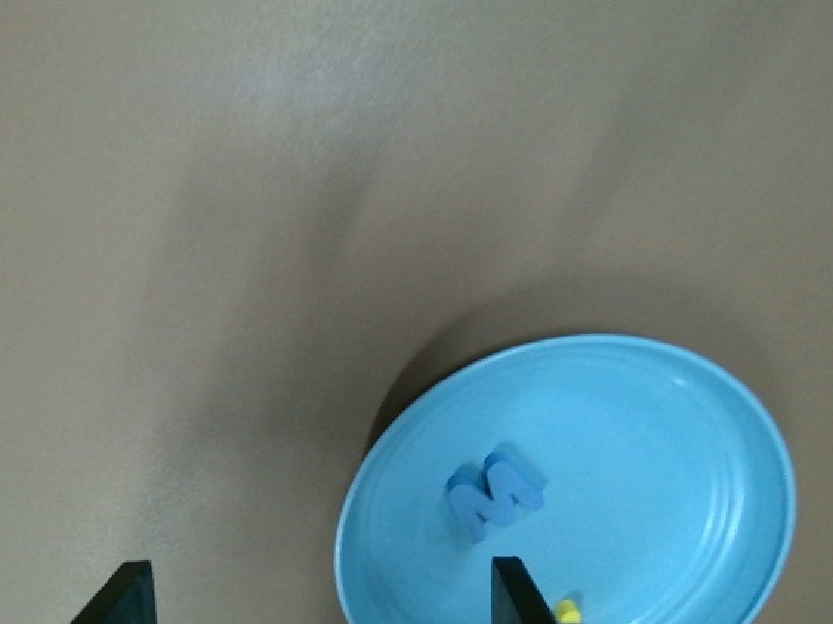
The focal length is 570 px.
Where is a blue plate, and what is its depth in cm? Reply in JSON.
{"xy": [657, 445], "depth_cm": 25.3}
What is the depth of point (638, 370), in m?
0.236
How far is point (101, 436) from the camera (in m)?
0.245
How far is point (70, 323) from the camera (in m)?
0.229
